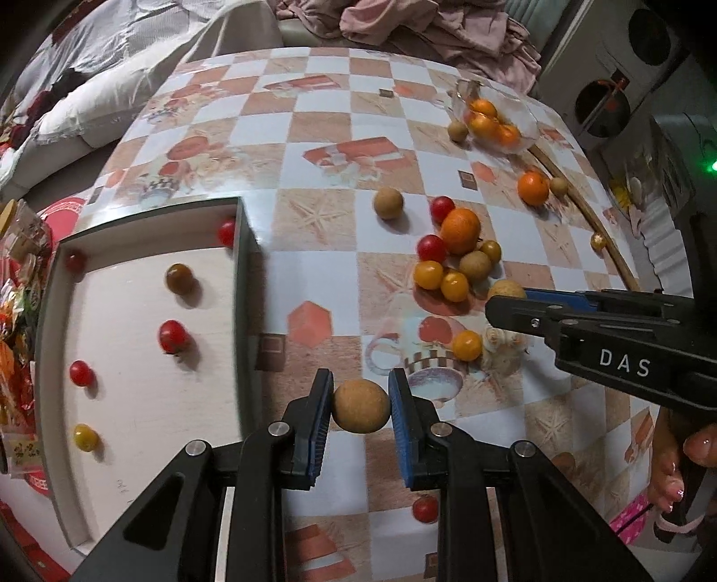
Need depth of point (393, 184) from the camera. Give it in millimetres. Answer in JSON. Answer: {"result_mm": 234}
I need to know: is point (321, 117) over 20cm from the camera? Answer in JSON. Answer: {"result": true}
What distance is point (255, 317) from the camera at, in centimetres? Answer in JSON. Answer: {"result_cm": 18.1}
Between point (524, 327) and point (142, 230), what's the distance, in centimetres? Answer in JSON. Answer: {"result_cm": 27.9}
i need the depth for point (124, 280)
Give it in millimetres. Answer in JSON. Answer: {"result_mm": 168}
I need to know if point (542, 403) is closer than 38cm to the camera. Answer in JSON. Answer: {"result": true}
